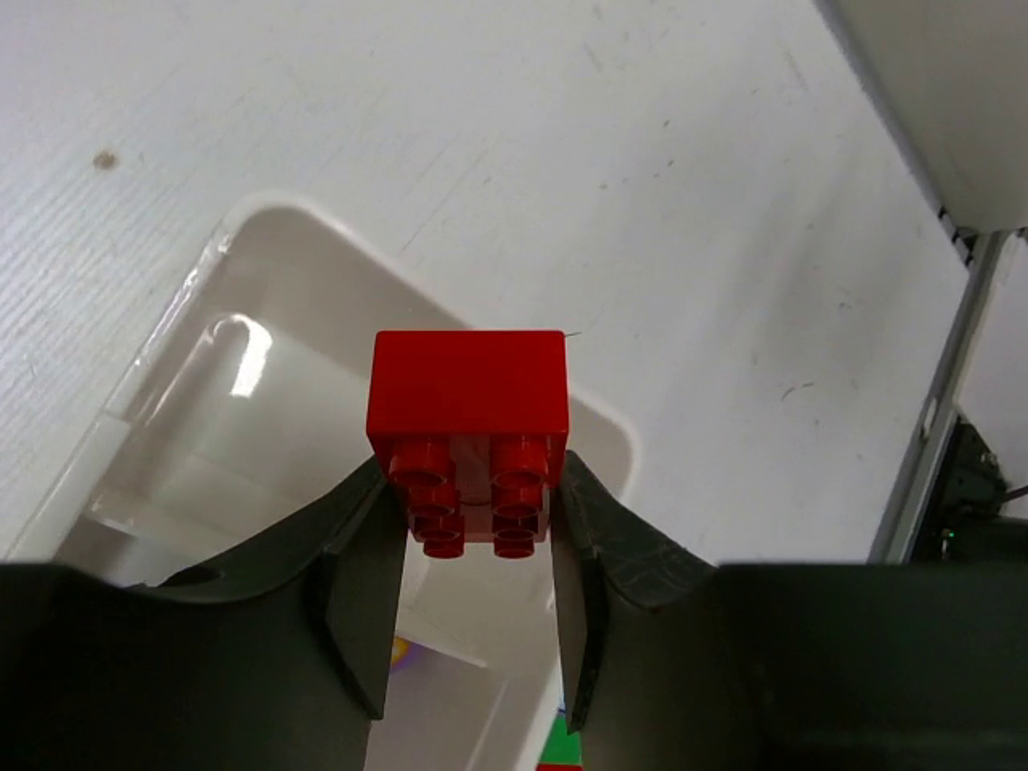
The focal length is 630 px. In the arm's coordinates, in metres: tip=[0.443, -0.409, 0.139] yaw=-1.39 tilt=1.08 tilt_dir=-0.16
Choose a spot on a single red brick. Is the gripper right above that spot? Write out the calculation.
Single red brick: at (469, 410)
Going straight down, the gripper lands at: (336, 457)
Error right in the image ≈ -0.027 m, ignoring height (the point only appears right of the landing spot because of the viewpoint)
Error up in the image ≈ 0.009 m
Image right, in the arm's axes = (cos(yaw), sin(yaw)) = (cos(-1.39), sin(-1.39)) = (0.180, -0.984)
Image up, in the arm's axes = (-sin(yaw), cos(yaw)) = (0.984, 0.180)
Move = error right · image right + error up · image up = -0.027 · (0.180, -0.984) + 0.009 · (0.984, 0.180) = (0.004, 0.028) m
New position = tip + move = (0.443, -0.409) + (0.004, 0.028) = (0.447, -0.381) m
Length of the move = √(0.004² + 0.028²) = 0.028 m
Lined up (within 0.02 m)? 0.028 ≥ 0.02, so no
